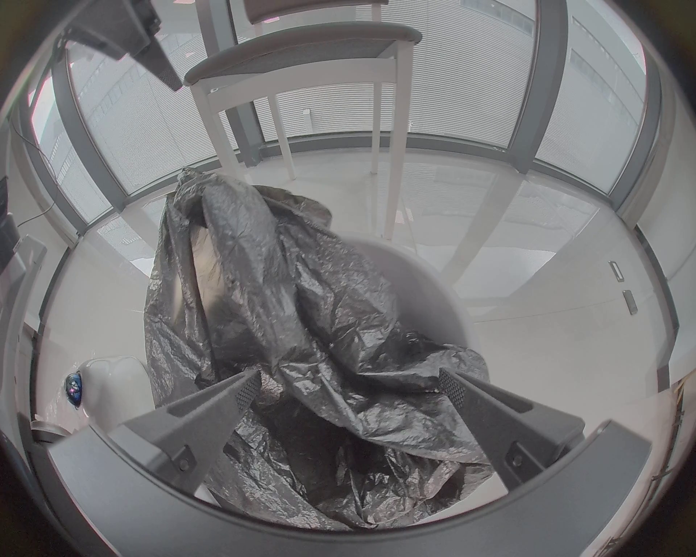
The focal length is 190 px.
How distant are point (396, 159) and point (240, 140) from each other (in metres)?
0.837

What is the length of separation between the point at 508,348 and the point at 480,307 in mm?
112

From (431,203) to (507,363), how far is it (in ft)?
1.685

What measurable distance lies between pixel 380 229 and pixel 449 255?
0.201 m

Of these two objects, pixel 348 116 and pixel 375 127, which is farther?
pixel 348 116

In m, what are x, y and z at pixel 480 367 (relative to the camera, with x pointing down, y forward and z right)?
(0.059, 0.102, 0.088)

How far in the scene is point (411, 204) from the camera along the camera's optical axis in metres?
0.571

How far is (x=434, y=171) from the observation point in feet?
2.283

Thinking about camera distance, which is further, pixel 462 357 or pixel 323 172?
pixel 323 172

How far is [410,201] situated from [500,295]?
0.395 meters

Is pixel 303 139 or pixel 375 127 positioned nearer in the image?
pixel 375 127

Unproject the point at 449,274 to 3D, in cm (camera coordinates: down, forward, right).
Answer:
(-1.0, 42.2, 24.6)

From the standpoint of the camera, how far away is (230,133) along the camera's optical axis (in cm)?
76.8

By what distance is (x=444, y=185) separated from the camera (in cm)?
63.3

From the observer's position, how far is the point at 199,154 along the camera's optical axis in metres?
0.832

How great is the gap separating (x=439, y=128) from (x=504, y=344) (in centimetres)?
105.4

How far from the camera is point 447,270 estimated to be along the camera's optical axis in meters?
0.429

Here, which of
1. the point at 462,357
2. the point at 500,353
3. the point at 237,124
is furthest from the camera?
the point at 237,124

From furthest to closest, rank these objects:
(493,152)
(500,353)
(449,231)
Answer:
(493,152)
(449,231)
(500,353)

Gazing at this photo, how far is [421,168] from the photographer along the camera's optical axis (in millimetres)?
712

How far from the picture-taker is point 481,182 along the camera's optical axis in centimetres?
65.1

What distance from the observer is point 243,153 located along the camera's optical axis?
750 millimetres

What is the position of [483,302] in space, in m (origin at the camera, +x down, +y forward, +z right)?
(0.057, 0.376, 0.316)
